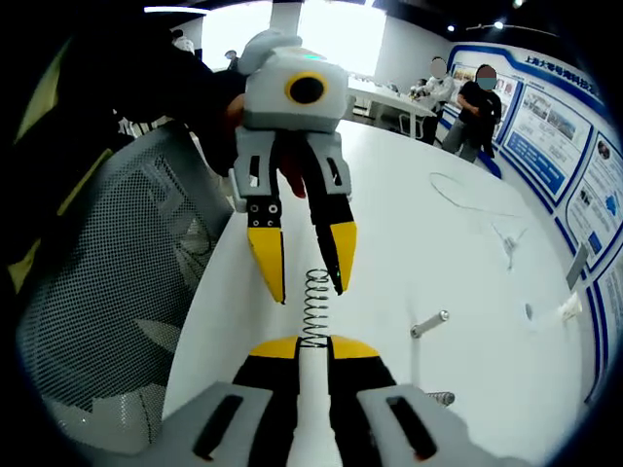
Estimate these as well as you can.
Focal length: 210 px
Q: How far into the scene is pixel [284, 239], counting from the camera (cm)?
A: 26.9 centimetres
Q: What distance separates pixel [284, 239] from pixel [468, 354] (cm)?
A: 30.2 centimetres
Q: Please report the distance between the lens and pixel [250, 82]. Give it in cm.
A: 10.2 centimetres
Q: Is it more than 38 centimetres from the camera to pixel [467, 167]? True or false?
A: True
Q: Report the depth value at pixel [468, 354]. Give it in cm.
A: 18.4 centimetres
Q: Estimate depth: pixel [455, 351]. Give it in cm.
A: 18.8 centimetres
